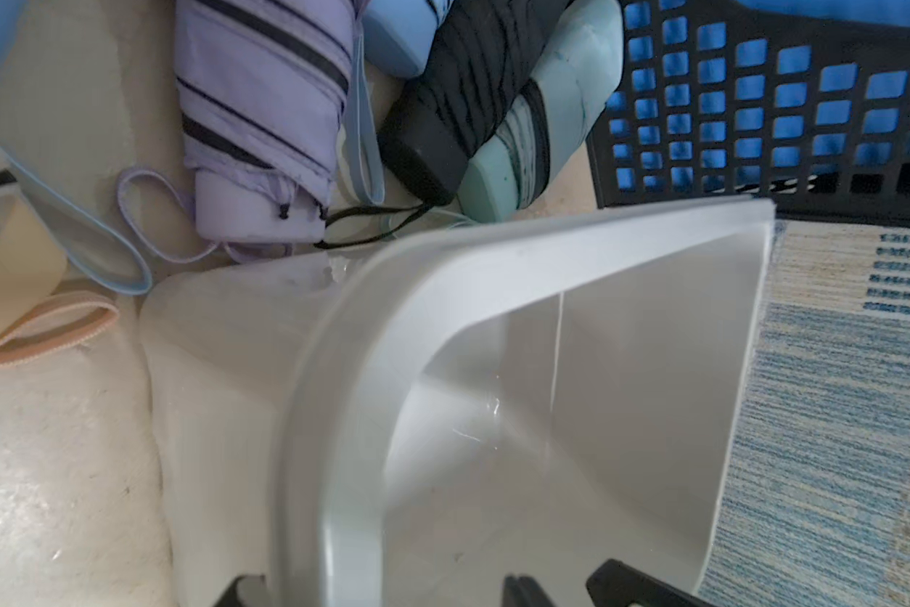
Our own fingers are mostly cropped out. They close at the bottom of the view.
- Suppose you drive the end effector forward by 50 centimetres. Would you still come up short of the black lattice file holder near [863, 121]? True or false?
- false
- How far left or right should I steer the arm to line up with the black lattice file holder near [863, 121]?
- 11.0 inches to the right to line up with the black lattice file holder near [863, 121].
